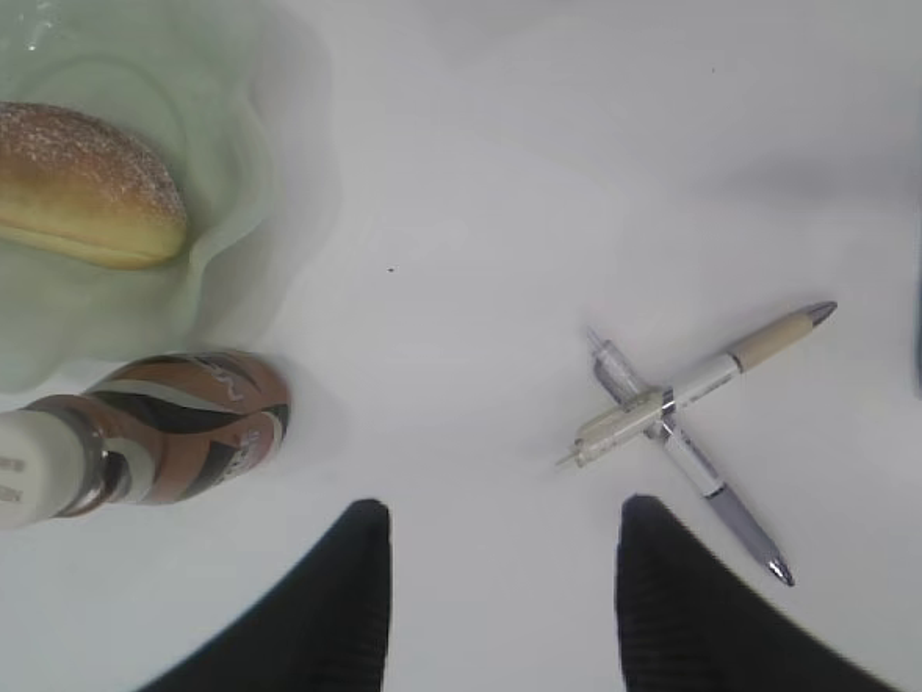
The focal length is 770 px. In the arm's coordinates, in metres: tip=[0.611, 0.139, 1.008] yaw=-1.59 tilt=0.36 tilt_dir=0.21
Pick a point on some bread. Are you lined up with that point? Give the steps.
Bread: at (74, 188)
Where the gripper would land: (538, 410)
Error right in the image: about -0.186 m
Error up in the image: about 0.092 m
Image right, in the arm's axes = (cos(yaw), sin(yaw)) = (cos(-1.59), sin(-1.59)) = (-0.019, -1.000)
Image up, in the arm's axes = (-sin(yaw), cos(yaw)) = (1.000, -0.019)
Move = error right * image right + error up * image up = -0.186 * (-0.019, -1.000) + 0.092 * (1.000, -0.019) = (0.096, 0.184) m
New position = tip + move = (0.611, 0.139) + (0.096, 0.184) = (0.707, 0.323) m
Length of the move = sqrt(0.096^2 + 0.184^2) = 0.208 m
Lined up (within 0.02 m)? 0.208 >= 0.02, so no
